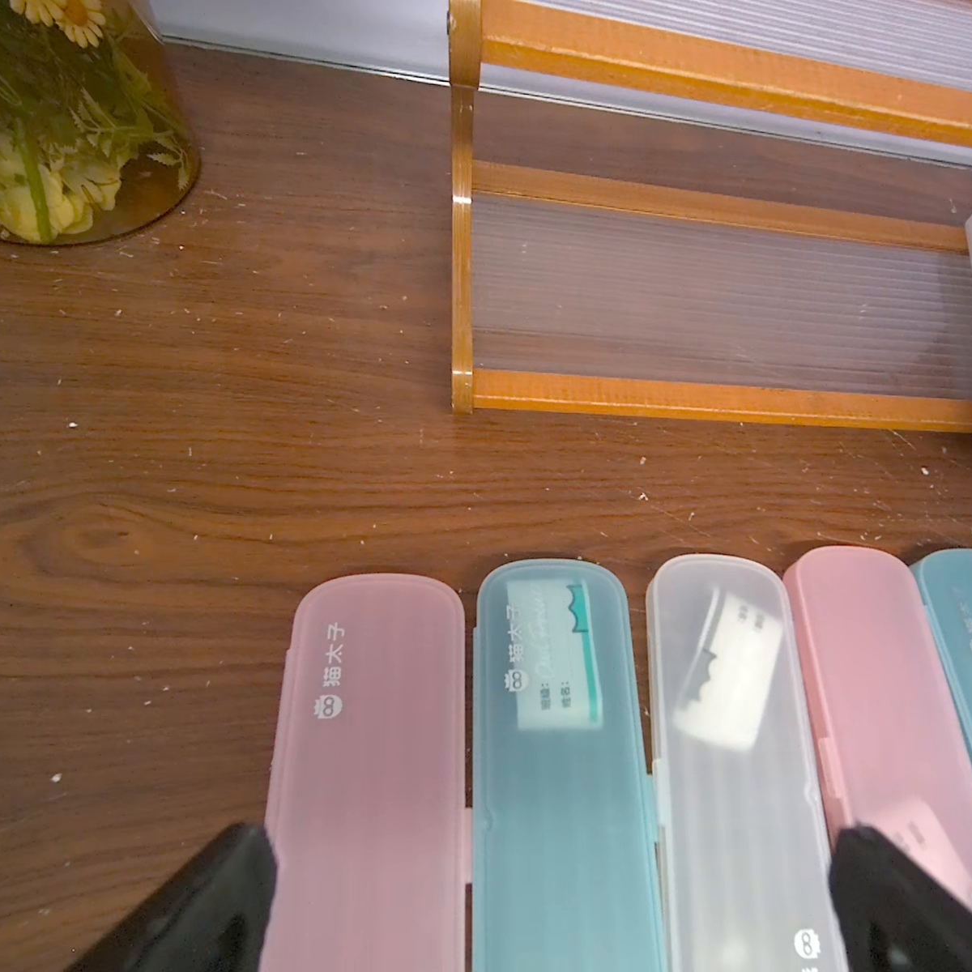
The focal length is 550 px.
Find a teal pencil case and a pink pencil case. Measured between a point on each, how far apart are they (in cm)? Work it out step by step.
Teal pencil case: at (564, 885), depth ≈ 21.7 cm
Pink pencil case: at (365, 804), depth ≈ 21.5 cm
Gap in the image plane ≈ 8.4 cm
Depth gap = 21.7 − 21.5 = 0.2 cm
Distance = √(gap in the image plane² + depth gap²) = √(8.4² + 0.2²) = 8.4 cm
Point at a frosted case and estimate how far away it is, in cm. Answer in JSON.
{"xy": [743, 832], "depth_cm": 24.0}
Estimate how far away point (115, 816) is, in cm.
21.3
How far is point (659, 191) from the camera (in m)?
0.417
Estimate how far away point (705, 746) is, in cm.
25.3
